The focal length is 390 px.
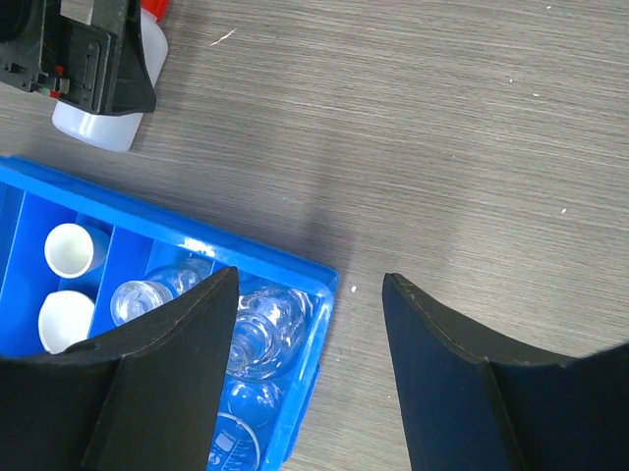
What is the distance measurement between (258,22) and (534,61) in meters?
0.220

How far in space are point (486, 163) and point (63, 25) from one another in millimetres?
301

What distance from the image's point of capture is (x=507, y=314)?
0.303 m

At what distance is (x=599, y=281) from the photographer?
0.955 ft

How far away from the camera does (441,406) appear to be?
0.080 meters

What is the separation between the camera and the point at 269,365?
0.275 meters

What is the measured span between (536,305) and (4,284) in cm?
42.3

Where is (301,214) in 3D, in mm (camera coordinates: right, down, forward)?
(-12, -17, 325)

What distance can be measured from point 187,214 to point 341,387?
0.202 metres

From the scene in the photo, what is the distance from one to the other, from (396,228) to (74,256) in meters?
0.268

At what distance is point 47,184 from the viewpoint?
0.265 m

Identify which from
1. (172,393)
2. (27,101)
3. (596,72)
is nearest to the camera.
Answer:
(172,393)

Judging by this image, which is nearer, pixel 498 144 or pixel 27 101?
pixel 498 144

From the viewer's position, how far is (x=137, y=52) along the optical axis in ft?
0.865

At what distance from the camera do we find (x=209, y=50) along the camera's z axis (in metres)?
0.328

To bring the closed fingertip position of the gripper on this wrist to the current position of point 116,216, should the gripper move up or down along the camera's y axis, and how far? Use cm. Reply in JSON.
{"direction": "up", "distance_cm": 3.1}

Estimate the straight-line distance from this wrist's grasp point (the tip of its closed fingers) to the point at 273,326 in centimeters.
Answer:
13.3

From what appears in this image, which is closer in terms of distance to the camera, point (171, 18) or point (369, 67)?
point (369, 67)

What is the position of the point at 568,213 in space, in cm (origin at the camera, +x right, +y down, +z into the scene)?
(19.3, -1.7, 29.1)

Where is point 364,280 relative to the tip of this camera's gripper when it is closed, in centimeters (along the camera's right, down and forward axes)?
(4.3, 1.9, 17.0)

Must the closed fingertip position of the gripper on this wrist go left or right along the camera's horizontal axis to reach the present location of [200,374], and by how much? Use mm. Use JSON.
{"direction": "left", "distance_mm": 28}

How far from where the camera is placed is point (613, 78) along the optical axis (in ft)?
0.920

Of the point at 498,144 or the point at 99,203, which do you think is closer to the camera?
the point at 99,203

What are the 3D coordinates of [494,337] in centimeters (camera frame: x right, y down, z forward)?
(3.9, 2.2, 8.4)

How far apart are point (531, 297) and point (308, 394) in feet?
0.618

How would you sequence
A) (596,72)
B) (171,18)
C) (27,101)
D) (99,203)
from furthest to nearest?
(27,101) > (171,18) > (596,72) > (99,203)

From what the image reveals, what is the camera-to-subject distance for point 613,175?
28.5 centimetres
